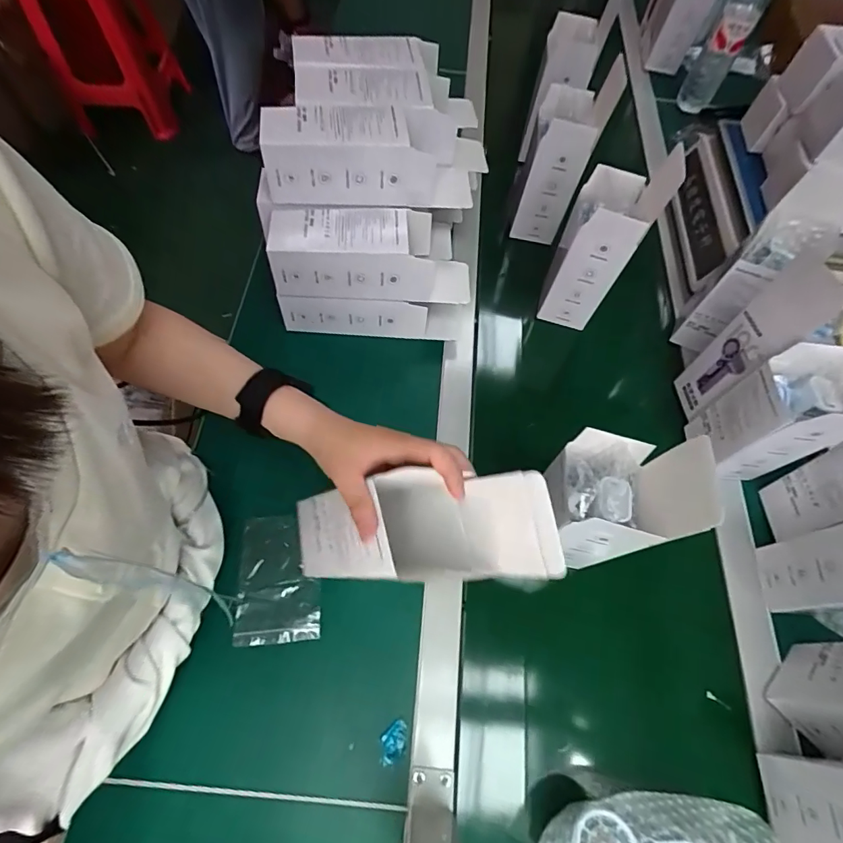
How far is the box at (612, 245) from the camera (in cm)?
59.1
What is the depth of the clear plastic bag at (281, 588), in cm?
50.2
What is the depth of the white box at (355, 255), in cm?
56.8
